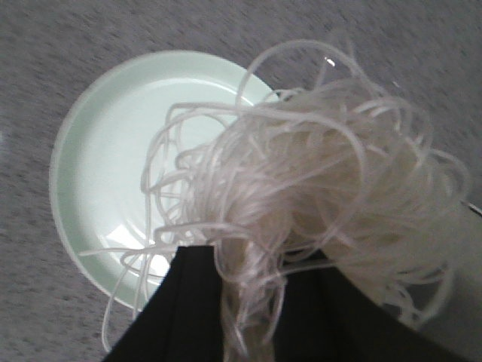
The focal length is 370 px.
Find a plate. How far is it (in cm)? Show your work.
Location: (108, 130)
Edges: (64, 244), (187, 51)
Span in the image = sqrt((187 - 64)**2 + (244 - 51)**2) = 229 px
Physical span ~ 17.1 cm
Depth = focal length * physical span / span in the image = 370 * 17.1 / 229 = 27.6 cm
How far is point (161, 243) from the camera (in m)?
0.26
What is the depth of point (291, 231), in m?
0.12
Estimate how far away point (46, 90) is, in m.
0.32
